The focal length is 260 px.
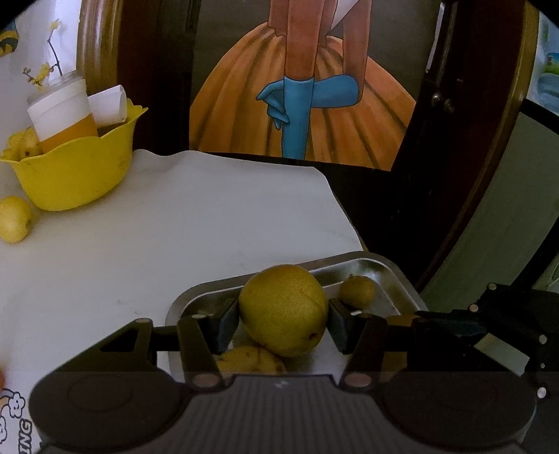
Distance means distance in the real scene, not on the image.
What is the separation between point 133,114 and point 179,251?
0.218 m

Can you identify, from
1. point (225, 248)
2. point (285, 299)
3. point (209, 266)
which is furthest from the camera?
point (225, 248)

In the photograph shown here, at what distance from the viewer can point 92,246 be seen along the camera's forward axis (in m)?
0.215

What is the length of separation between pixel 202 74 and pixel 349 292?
55.7cm

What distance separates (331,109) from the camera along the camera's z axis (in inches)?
23.08

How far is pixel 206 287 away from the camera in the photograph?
7.65 inches

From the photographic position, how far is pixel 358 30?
44.5 centimetres

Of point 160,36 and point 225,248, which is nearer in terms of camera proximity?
point 225,248

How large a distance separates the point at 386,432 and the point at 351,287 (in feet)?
0.535

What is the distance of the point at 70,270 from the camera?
187 millimetres

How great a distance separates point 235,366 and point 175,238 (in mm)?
164

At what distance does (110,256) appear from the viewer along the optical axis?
0.696 feet

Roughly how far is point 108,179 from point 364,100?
23.93 inches

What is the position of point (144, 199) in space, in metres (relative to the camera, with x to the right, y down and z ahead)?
(-0.170, -0.053, 0.286)

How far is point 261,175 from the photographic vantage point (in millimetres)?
378

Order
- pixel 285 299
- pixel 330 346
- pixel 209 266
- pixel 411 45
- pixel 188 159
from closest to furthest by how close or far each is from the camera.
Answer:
pixel 285 299
pixel 330 346
pixel 209 266
pixel 188 159
pixel 411 45

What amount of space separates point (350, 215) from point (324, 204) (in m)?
0.524

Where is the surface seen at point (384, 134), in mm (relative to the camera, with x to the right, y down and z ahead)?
(292, -307, 655)

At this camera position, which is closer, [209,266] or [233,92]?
[209,266]

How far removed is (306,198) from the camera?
0.350m

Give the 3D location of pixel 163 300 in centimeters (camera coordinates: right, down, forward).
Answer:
(-9.6, 4.7, 19.1)

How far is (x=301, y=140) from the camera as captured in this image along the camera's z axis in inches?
24.96

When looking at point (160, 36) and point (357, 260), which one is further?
point (160, 36)
